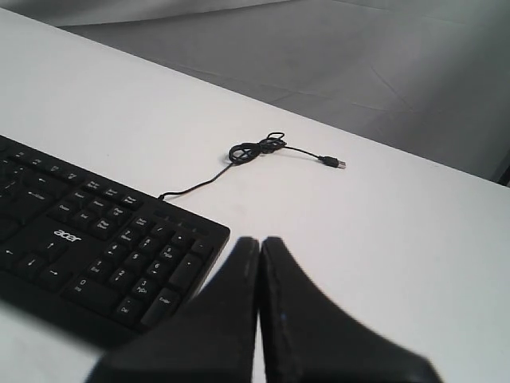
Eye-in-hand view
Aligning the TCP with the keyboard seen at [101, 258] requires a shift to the left.
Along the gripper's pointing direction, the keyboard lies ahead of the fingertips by 16.3 cm.
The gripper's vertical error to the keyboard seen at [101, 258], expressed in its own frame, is 9.2 cm down.
